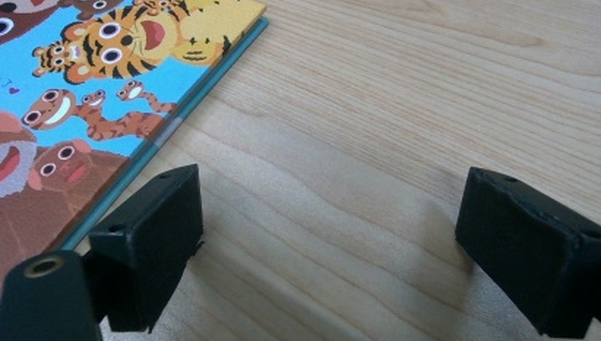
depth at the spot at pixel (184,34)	128 millimetres.
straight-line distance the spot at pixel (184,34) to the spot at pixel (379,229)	106 millimetres.
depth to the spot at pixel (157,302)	67 millimetres.
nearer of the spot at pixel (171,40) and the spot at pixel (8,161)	The spot at pixel (8,161).
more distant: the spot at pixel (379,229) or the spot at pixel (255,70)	The spot at pixel (255,70).
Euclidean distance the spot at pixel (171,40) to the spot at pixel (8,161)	70 millimetres.
